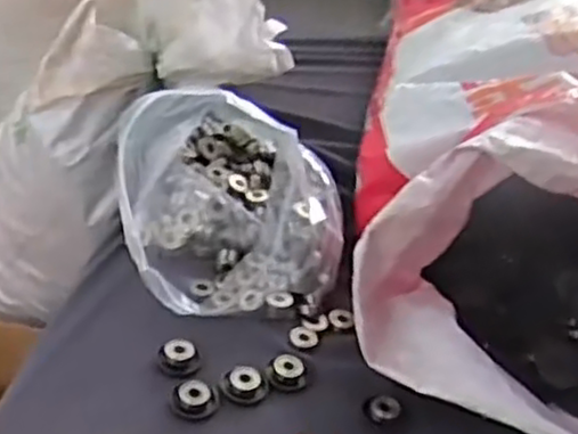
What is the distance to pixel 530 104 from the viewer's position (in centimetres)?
58.1

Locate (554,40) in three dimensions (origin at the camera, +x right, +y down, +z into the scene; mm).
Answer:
(258, -172, 794)

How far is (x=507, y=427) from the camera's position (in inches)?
21.82

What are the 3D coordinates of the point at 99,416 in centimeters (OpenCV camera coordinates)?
(-12.8, 13.5, 54.7)

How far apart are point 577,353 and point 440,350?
13.1cm

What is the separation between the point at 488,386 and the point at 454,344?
0.039m

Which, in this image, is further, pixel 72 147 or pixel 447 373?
pixel 72 147

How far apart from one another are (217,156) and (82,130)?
187mm

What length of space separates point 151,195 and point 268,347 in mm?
178

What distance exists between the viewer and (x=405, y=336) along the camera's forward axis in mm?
600

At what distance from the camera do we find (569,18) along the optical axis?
2.755ft

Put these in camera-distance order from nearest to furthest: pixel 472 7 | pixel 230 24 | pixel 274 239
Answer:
1. pixel 274 239
2. pixel 230 24
3. pixel 472 7

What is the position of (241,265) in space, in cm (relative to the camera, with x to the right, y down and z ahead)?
(-4.0, 4.1, 67.4)

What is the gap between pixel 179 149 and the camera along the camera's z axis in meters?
0.711

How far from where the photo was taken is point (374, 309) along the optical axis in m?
0.601

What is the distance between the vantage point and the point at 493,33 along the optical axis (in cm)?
84.7

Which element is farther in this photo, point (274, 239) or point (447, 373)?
point (274, 239)

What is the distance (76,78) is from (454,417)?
0.529 meters

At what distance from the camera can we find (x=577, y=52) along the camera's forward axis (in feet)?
2.568

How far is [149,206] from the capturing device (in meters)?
0.700

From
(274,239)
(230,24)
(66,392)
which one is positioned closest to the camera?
(66,392)

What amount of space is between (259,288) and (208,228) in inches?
2.82

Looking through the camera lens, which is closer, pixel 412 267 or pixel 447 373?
pixel 447 373
